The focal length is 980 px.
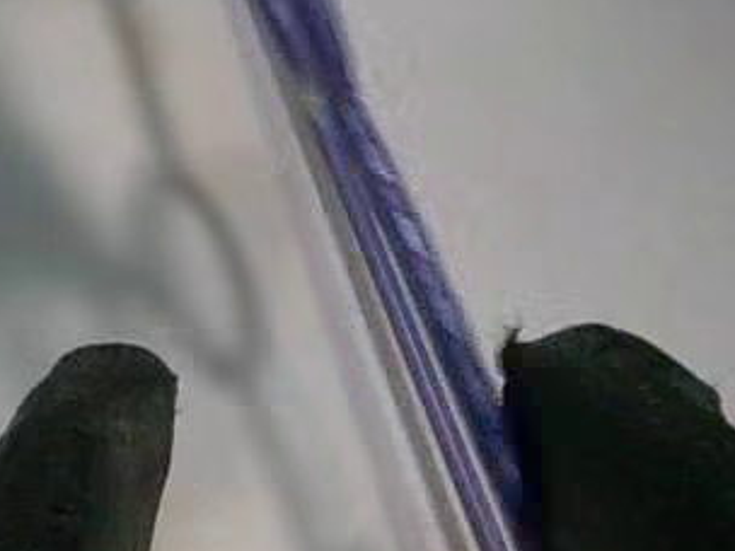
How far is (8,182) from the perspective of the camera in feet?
0.502

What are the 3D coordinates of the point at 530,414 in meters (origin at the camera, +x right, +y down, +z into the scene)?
(0.016, 0.014, 0.098)

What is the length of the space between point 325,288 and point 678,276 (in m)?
0.172

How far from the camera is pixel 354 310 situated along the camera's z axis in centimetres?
20.0

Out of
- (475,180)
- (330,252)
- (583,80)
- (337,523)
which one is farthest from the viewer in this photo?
(583,80)

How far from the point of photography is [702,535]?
0.071 metres

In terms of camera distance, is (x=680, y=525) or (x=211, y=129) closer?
(x=680, y=525)

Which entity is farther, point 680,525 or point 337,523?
point 337,523

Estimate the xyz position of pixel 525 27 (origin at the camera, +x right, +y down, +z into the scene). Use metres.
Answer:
(0.054, -0.085, 0.343)

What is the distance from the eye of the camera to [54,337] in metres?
0.145

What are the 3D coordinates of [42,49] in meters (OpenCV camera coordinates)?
(-0.059, -0.041, 0.173)

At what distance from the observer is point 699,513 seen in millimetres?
72

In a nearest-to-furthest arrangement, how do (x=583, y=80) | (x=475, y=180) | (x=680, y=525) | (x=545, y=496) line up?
(x=680, y=525)
(x=545, y=496)
(x=475, y=180)
(x=583, y=80)

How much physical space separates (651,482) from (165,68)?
0.476 feet

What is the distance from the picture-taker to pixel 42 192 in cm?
15.8

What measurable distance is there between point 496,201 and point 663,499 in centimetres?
19.4

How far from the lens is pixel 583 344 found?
0.316 ft

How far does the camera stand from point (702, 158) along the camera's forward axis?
1.332 feet

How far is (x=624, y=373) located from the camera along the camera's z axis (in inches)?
3.52

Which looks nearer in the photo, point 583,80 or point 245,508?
point 245,508

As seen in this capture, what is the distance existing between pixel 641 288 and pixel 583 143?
5.3cm
